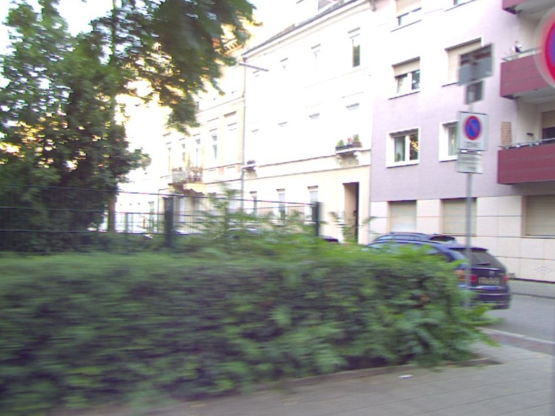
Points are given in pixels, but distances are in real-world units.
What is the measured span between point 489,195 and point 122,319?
18681 mm

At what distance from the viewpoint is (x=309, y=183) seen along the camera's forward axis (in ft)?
96.9

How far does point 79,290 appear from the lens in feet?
13.7

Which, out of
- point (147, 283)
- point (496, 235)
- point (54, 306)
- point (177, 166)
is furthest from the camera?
point (177, 166)

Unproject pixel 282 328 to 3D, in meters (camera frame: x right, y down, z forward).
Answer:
(0.04, 1.09, 5.39)

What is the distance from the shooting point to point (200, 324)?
15.7 feet

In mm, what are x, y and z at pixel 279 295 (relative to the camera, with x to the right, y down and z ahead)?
(9, 773, 5275)

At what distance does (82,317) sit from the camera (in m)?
4.15

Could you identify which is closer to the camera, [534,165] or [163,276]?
[163,276]

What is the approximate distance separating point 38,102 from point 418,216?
1488 centimetres

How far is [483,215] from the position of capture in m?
21.0

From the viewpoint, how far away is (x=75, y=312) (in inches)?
163

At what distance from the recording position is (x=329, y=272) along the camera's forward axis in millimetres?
5663

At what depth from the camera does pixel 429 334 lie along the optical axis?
6264 millimetres

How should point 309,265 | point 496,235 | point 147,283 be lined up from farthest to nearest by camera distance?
point 496,235 > point 309,265 > point 147,283

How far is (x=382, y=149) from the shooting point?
25151 mm

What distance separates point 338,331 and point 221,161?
1246 inches

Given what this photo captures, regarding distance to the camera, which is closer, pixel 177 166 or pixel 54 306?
pixel 54 306

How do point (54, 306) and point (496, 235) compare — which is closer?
point (54, 306)

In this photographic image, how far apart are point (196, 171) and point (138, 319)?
3541cm

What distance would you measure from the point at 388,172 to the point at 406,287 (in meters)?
18.9

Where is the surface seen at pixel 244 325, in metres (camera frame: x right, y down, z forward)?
(-0.30, 1.01, 5.09)

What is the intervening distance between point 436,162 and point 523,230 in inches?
169
